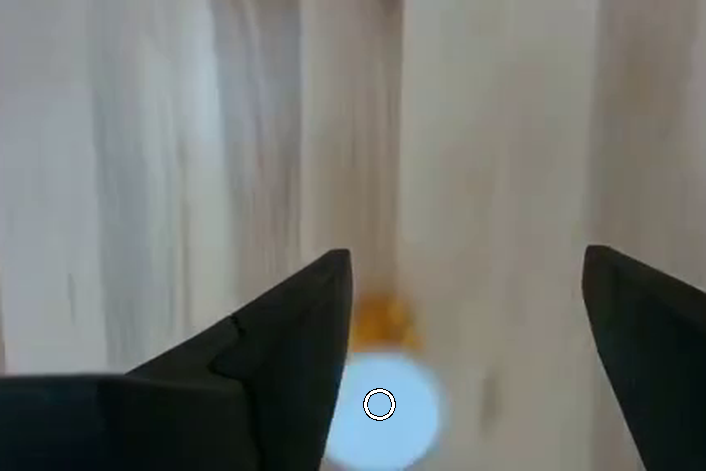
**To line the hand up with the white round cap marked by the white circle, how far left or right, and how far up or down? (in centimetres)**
2.4 cm left and 8.0 cm down

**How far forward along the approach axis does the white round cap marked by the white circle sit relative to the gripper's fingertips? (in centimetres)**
4.9 cm

